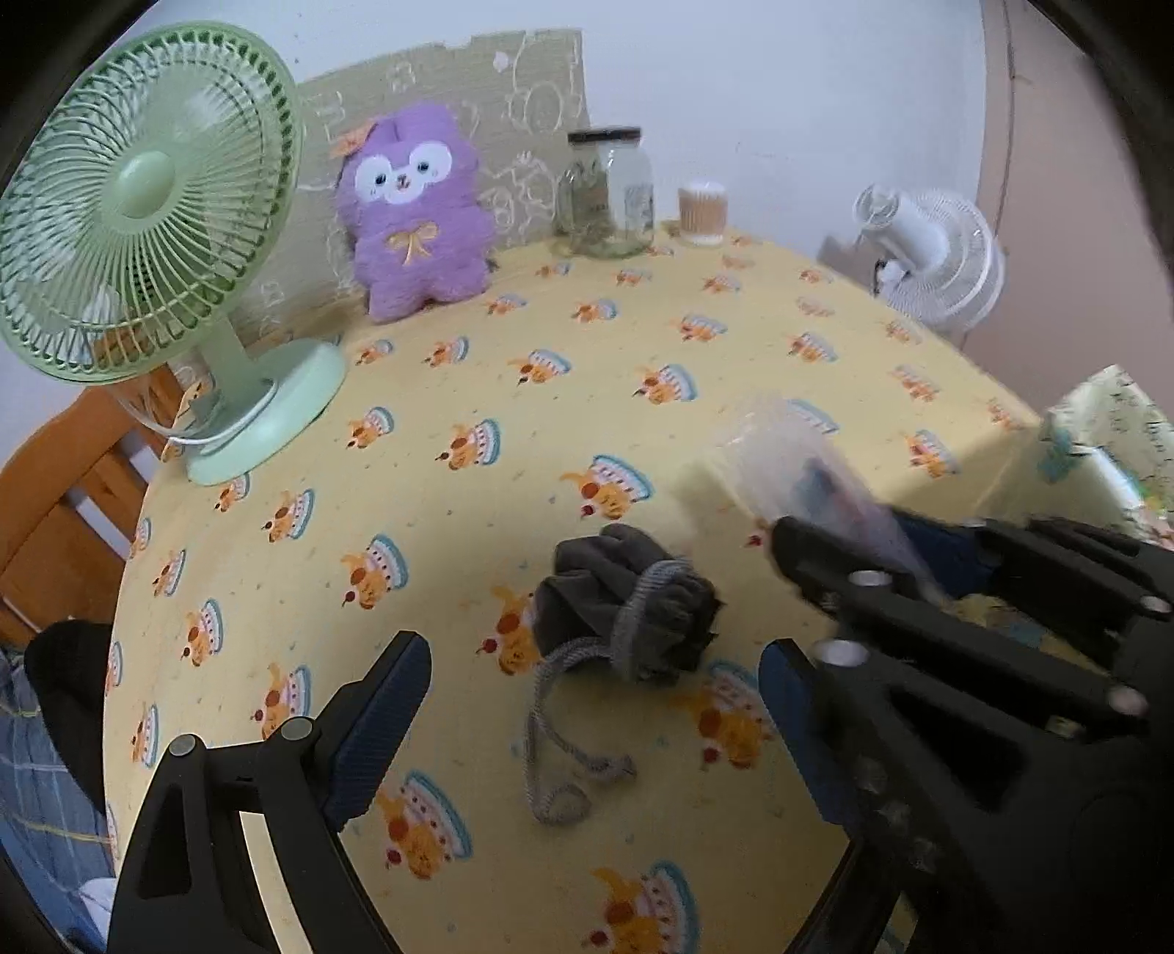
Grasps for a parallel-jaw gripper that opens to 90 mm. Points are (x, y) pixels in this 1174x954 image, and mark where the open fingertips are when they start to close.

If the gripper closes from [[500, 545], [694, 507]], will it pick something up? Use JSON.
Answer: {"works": false, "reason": "slips"}

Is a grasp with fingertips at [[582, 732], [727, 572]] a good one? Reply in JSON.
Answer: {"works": true}

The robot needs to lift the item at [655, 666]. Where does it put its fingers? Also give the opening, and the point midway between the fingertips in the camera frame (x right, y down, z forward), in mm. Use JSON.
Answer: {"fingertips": [[508, 656], [735, 608]], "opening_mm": 83, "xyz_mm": [11, 42, 153]}

